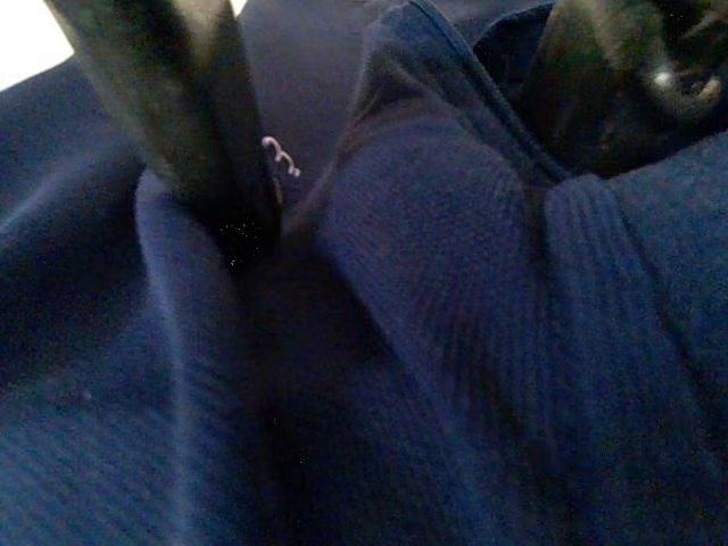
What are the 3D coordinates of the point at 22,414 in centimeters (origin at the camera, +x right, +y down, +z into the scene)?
(-4.7, 1.9, 6.3)

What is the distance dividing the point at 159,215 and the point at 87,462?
0.115 feet

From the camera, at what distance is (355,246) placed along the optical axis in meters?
0.066

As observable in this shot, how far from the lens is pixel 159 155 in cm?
5.8

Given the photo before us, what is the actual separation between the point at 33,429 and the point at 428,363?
0.054m

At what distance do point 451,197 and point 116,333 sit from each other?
0.174ft

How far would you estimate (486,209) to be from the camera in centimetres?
6.2

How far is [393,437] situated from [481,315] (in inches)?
0.76

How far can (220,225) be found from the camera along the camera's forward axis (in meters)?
0.070

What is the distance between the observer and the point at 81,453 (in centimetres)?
6.0

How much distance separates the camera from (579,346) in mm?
55

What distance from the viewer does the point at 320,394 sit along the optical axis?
0.061 metres

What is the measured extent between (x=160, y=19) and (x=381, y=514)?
0.220 feet

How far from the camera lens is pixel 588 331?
0.183ft

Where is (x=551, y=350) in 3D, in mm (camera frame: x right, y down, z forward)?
(23, 9, 56)

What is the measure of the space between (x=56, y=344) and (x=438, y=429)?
0.194ft

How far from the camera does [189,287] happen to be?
0.063 meters

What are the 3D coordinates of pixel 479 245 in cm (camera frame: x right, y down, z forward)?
(1.5, -0.5, 6.0)
